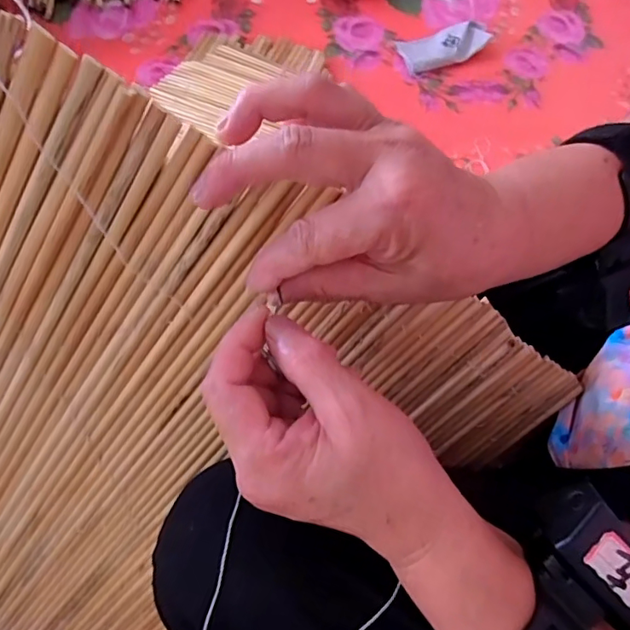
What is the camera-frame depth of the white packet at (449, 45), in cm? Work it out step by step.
Edge pixels: (402, 61), (491, 34)
True size across the view ~ 18.3 cm
Size in pixels = sqrt((491 - 402)**2 + (61 - 34)**2) = 93 px
Focal length ~ 500 px
Distance from the camera = focal length * true size / size in pixels = 500 * 18.3 / 93 = 98.4 cm
